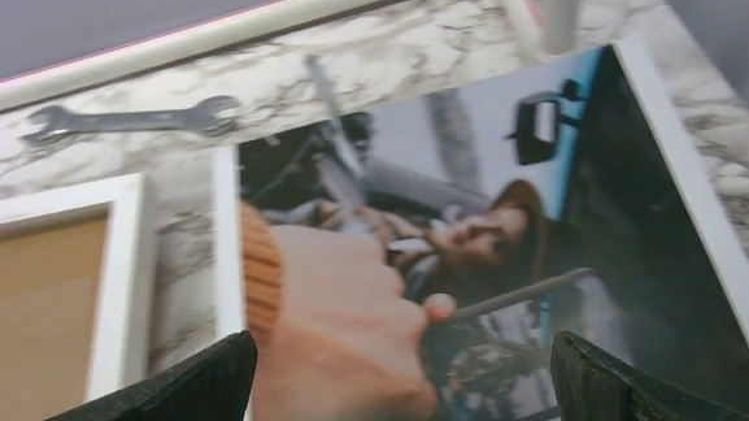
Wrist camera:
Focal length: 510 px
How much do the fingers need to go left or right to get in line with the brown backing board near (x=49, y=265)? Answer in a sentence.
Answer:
To be in line with the brown backing board near (x=49, y=265), the fingertips should slide 9 inches left.
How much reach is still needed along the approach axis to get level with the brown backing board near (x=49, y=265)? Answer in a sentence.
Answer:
The forward distance from the fingertips along the approach axis to the brown backing board near (x=49, y=265) is 6 inches.
